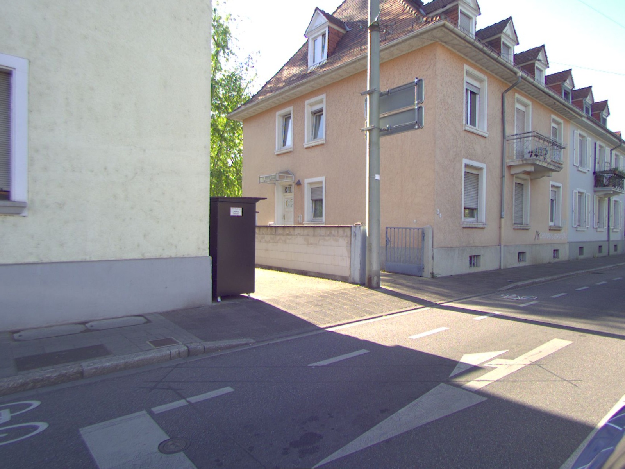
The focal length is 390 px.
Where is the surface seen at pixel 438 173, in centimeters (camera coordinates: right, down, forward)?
(394, -185, 1223)

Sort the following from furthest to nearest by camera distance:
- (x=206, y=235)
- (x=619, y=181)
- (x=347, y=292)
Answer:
(x=619, y=181)
(x=347, y=292)
(x=206, y=235)

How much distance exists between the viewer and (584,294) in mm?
9689

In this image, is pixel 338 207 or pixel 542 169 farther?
pixel 542 169

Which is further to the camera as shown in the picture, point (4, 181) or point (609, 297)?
point (609, 297)

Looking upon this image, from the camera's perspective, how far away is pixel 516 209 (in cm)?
1651

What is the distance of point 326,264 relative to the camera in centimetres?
1090

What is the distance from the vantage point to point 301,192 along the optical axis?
17.1m

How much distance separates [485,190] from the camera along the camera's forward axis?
565 inches

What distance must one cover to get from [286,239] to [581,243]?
1832 centimetres

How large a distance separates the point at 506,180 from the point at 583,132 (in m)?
11.4

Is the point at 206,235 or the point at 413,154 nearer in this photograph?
the point at 206,235

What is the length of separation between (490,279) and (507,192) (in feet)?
17.6

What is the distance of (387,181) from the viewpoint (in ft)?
44.6

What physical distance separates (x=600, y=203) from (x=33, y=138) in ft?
92.9

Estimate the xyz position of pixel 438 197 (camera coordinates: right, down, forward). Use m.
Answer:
(3.93, -1.10, 12.22)

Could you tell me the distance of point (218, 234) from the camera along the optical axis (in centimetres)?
735

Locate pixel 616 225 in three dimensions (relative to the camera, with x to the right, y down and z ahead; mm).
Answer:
(20672, -598, 26701)

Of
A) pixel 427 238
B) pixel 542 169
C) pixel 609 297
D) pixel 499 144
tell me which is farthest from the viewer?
pixel 542 169

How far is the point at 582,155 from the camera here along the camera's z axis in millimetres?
22372

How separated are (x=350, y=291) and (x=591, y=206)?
2071 cm

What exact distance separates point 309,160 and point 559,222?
13360 millimetres

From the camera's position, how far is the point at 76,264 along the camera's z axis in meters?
5.73
